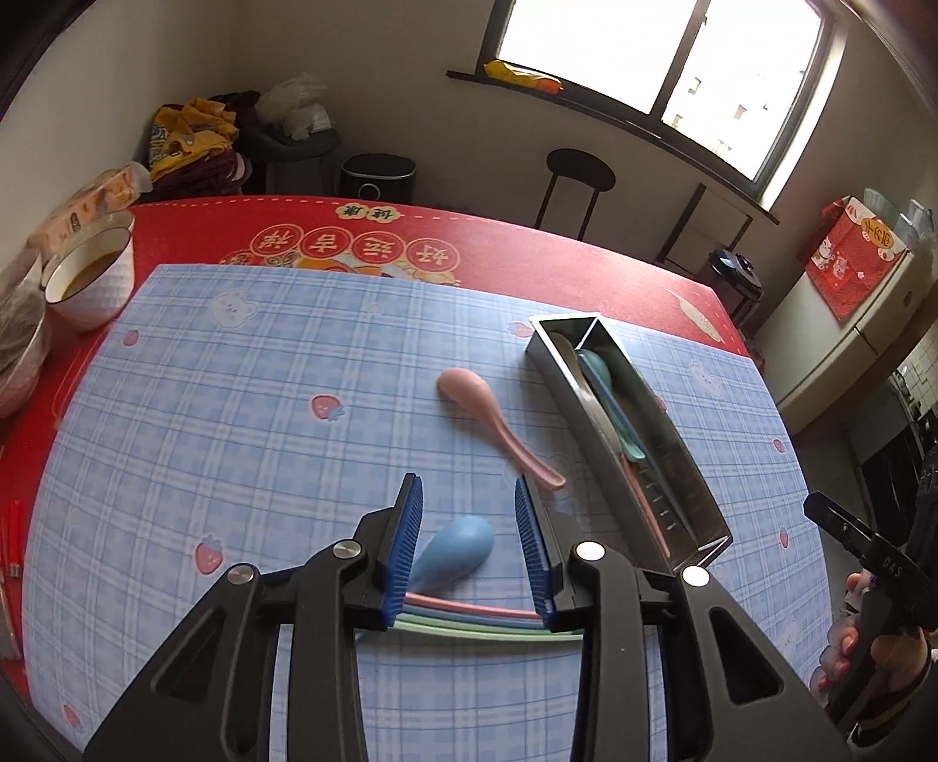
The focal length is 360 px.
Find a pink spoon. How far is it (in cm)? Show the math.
Position in the image: (489, 410)
Edges: (444, 370), (564, 486)
Size in the image = √((564 - 444)² + (486 - 370)²) = 167 px
Actual size ≈ 14.4 cm
Distance from the camera = focal length · actual size / size in the image = 360 · 14.4 / 167 = 31.0 cm
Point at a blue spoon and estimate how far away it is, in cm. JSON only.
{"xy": [454, 551], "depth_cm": 22.6}
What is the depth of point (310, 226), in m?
0.439
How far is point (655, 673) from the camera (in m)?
0.198
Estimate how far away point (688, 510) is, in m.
0.288
